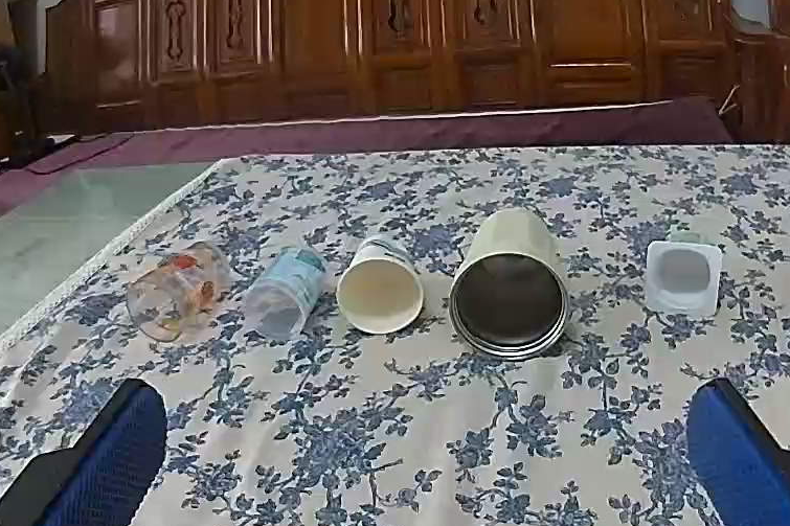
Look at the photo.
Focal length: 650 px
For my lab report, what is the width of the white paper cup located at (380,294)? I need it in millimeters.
about 71 millimetres
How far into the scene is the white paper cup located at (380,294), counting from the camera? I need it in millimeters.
about 539 millimetres
